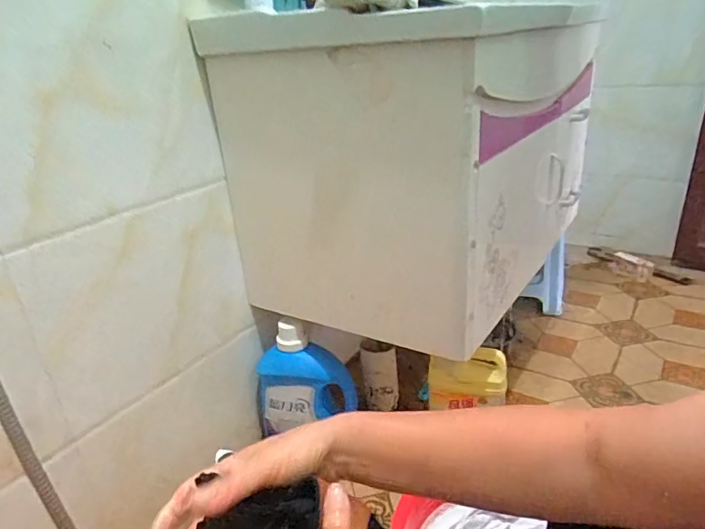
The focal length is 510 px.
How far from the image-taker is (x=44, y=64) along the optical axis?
2.086 feet

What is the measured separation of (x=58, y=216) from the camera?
26.31 inches

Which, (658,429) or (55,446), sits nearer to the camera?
(658,429)

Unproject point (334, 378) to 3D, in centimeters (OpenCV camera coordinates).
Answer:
(-3.5, 22.3, 99.3)

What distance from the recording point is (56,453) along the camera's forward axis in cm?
71.8

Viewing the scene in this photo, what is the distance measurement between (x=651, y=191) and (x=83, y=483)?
1855 mm

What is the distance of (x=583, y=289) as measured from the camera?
1.629m

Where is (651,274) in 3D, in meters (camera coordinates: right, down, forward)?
(0.934, 0.033, 1.622)

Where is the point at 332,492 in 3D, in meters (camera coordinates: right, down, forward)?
(-0.015, 0.166, 0.366)

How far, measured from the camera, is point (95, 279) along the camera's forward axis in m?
0.723

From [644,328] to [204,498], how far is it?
1378 millimetres

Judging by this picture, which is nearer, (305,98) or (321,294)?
(305,98)

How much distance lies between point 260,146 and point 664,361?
108.2cm

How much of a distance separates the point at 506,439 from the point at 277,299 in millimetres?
624

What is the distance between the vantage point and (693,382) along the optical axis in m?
1.151

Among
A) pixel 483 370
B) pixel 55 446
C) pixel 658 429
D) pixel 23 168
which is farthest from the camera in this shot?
pixel 483 370

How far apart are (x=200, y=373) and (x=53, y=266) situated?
0.351 metres

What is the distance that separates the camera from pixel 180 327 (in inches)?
34.58

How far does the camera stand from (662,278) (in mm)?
1617

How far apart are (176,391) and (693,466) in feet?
2.580

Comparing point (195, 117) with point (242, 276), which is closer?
point (195, 117)

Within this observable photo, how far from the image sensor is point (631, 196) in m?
1.822

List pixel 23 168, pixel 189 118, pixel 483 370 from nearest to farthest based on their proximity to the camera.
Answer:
pixel 23 168 → pixel 189 118 → pixel 483 370
